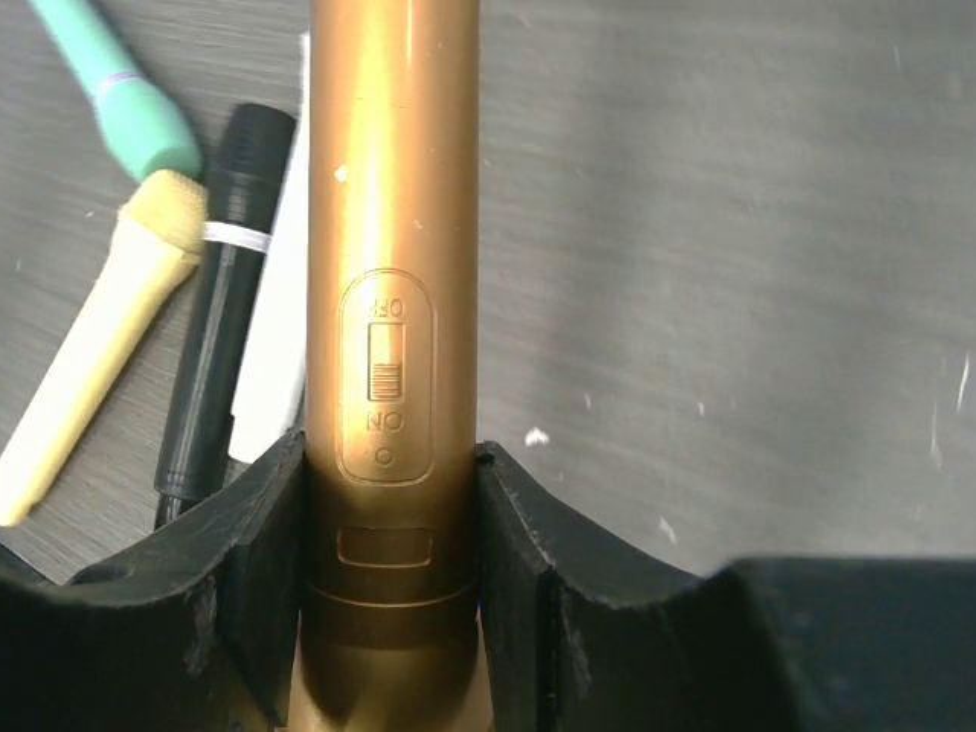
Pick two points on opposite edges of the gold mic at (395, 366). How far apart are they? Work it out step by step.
True size ≈ 3.1 cm
Edge pixels: (307, 366), (476, 366)
Size in the image = 476 - 307 = 169 px
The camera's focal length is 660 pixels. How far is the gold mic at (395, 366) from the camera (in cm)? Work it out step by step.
Distance = focal length · true size / size in the image = 660 · 3.1 / 169 = 12.1 cm
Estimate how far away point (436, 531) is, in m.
0.12
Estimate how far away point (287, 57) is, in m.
0.37
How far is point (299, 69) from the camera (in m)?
0.36
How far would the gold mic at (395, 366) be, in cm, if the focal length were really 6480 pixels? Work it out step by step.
Distance = focal length · true size / size in the image = 6480 · 3.1 / 169 = 118.9 cm
